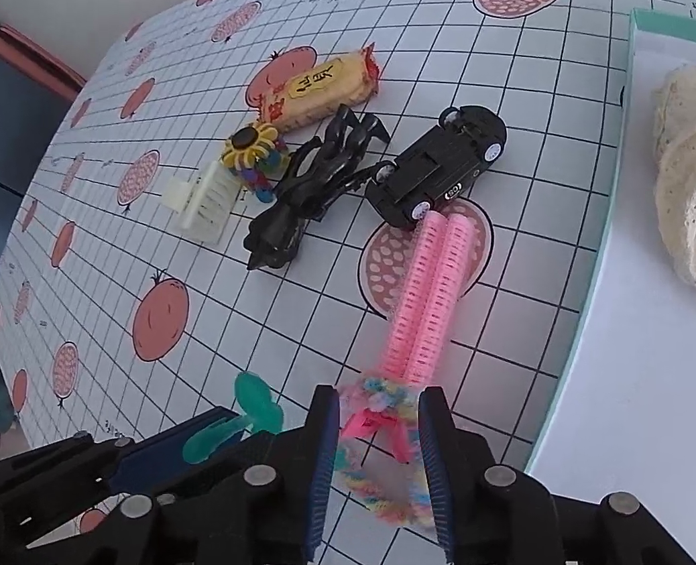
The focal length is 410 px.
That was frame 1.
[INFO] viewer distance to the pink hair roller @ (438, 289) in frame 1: 16.8 centimeters
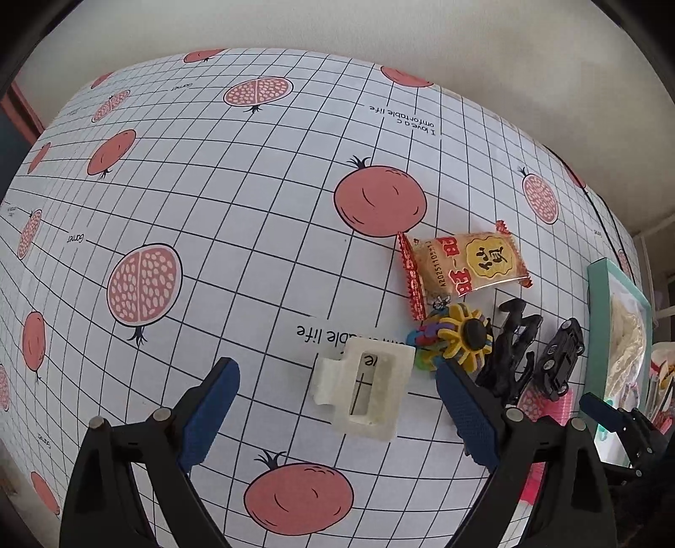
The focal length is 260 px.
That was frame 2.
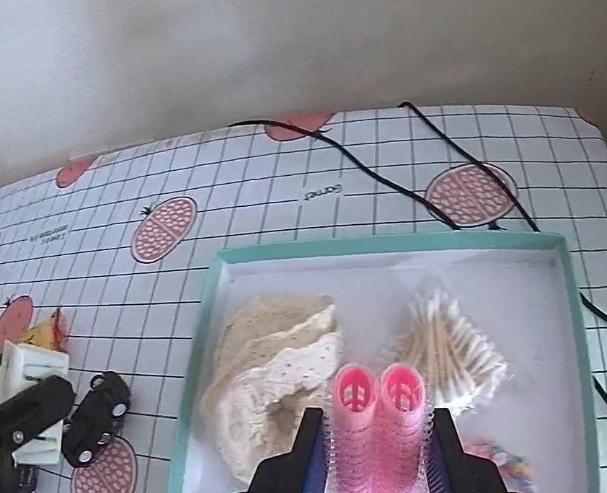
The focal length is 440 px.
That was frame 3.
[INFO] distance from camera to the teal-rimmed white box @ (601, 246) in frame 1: 13.2 centimeters
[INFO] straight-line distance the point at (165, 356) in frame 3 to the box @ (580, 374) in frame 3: 27.4 centimeters
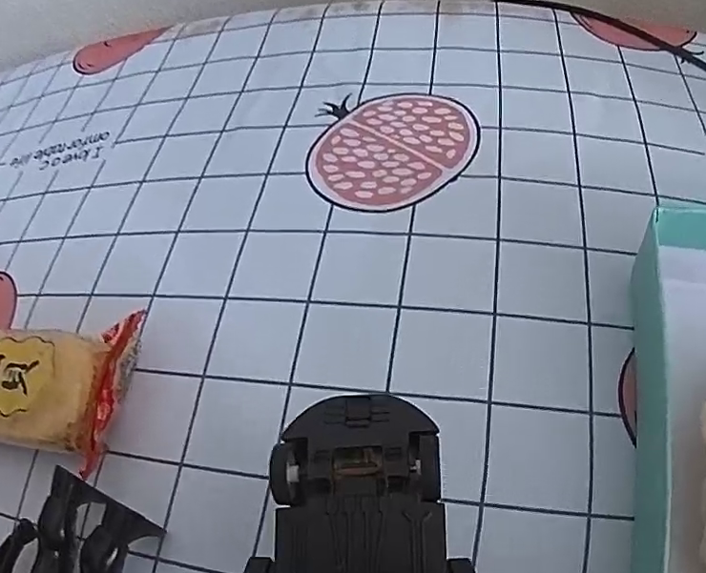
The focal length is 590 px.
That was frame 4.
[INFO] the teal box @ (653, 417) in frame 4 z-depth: 13.0 centimeters
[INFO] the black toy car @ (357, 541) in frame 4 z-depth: 10.3 centimeters
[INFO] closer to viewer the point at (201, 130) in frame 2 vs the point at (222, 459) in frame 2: the point at (222, 459) in frame 2
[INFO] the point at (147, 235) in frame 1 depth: 33.2 centimeters
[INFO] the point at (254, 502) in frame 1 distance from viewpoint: 7.1 centimeters
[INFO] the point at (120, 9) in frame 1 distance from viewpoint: 73.9 centimeters
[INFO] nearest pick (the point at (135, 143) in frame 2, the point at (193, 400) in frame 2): the point at (193, 400) in frame 2
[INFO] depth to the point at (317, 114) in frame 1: 25.4 centimeters
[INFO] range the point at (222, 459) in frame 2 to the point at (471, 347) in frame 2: 16.0 centimeters
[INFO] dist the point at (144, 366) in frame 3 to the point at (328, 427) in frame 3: 24.2 centimeters
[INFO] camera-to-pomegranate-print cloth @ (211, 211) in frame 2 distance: 16.3 centimeters
